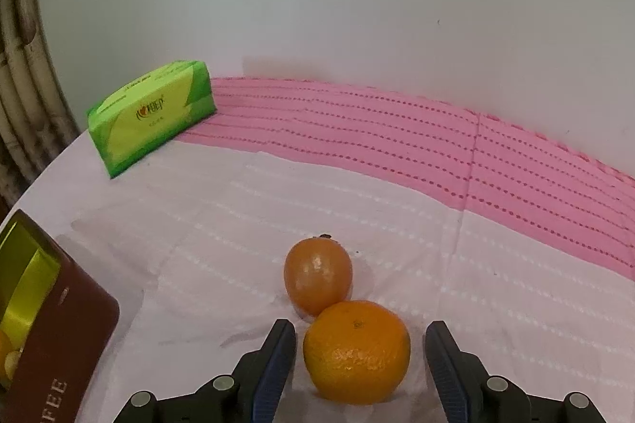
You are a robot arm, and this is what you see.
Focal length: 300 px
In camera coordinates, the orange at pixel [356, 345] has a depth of 4 inches.
